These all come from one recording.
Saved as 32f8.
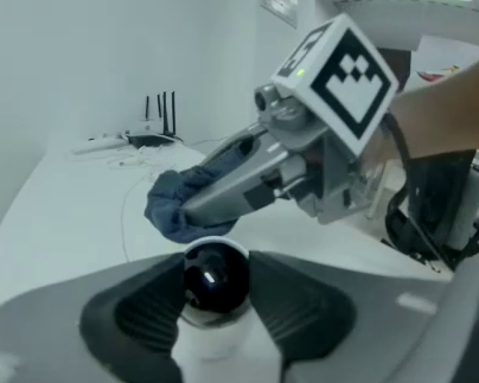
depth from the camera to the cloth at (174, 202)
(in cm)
About 13.9 centimetres.
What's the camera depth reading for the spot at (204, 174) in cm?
That's 14.4 centimetres.
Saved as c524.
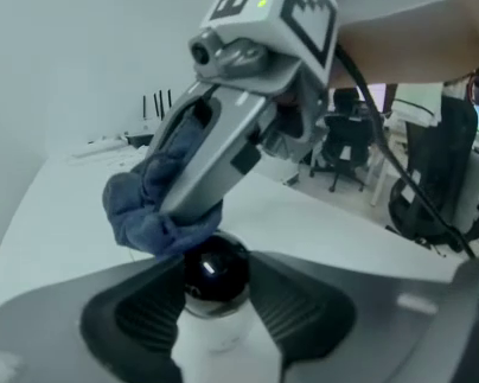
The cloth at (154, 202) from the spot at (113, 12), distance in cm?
Approximately 102.0 centimetres.
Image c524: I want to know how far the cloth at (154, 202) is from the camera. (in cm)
11.2 centimetres or so.
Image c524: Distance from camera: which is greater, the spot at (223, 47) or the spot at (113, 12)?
The spot at (113, 12) is the farther one.
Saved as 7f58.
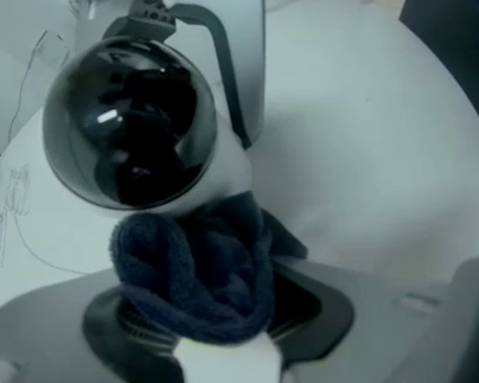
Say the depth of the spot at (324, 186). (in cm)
Depth: 12.1 centimetres.
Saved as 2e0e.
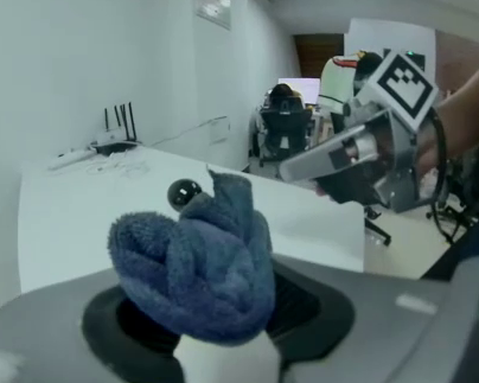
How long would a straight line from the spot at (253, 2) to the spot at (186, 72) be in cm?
Best guess: 198.8 centimetres.
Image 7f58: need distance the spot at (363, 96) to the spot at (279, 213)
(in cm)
roughly 12.0 centimetres
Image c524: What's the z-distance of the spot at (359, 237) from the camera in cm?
27.7 centimetres, roughly.
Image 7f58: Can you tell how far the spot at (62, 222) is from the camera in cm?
About 15.0 centimetres from the camera.
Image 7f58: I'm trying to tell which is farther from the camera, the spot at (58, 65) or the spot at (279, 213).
Farther: the spot at (58, 65)
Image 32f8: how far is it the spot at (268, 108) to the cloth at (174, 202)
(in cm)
My estimate is 11.3 centimetres.
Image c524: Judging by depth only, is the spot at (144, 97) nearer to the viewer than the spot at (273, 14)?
No.
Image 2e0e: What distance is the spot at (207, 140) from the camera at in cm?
Its depth is about 130.5 centimetres.
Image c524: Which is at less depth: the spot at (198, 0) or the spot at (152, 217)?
The spot at (152, 217) is in front.
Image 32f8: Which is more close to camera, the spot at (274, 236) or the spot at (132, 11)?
Closer: the spot at (274, 236)
